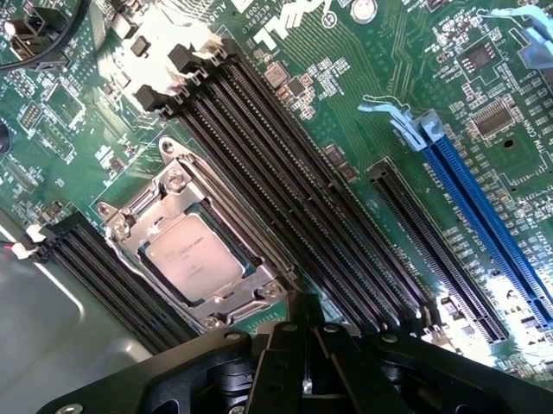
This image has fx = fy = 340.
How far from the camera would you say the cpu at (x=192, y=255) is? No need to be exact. 166 mm
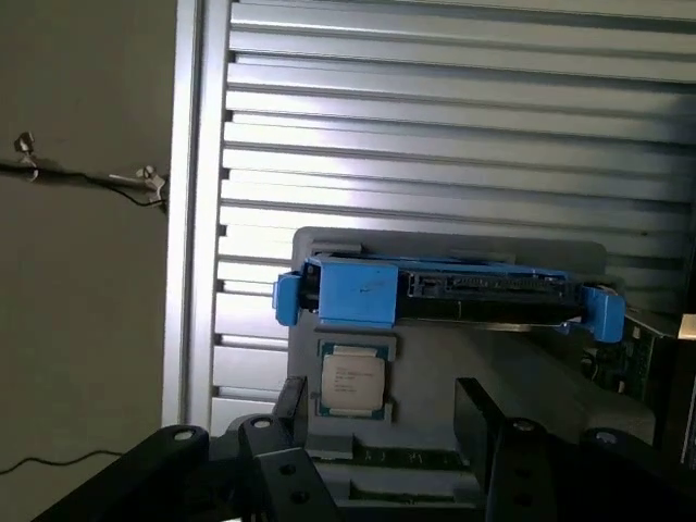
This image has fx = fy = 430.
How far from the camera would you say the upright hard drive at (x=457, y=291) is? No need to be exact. 145 mm
